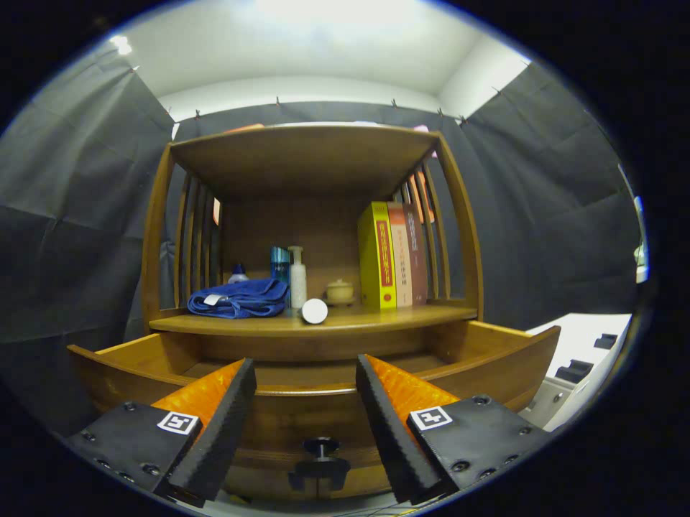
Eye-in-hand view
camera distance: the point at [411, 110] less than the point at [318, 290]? no
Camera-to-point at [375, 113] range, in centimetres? about 111.2 centimetres
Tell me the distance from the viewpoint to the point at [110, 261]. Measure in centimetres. about 51.6 centimetres
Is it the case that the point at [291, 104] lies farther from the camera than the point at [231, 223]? yes
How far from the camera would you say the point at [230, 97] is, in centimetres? about 110.1 centimetres
